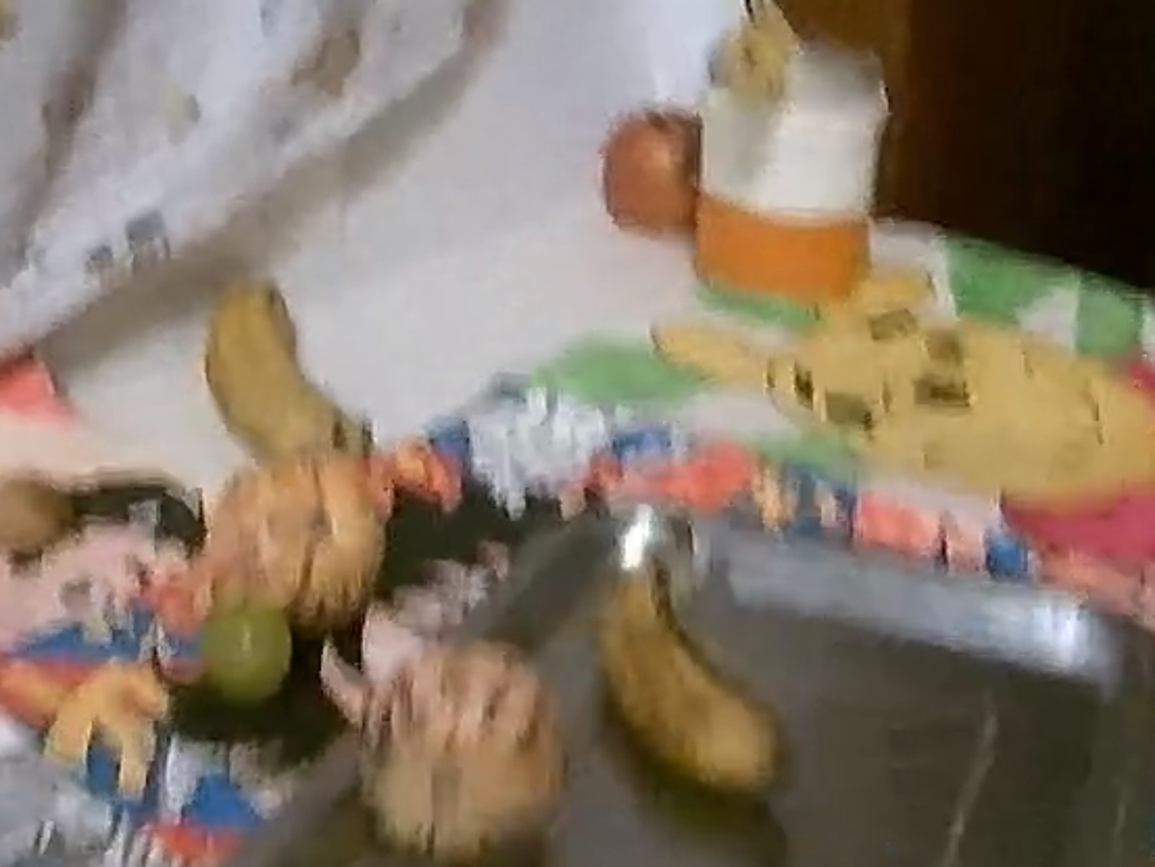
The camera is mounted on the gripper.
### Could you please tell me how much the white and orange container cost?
Can't tell from the photo.

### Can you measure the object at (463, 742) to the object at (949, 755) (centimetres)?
14.2 centimetres

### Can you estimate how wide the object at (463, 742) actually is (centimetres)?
4.5 centimetres

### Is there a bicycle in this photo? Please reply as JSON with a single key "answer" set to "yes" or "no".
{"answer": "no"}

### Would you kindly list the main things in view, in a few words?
Curved yellow fruit-like items, round tan objects, small green ball, reddish-brown ball, white-and-orange container, patterned fabric, dark shiny surface.

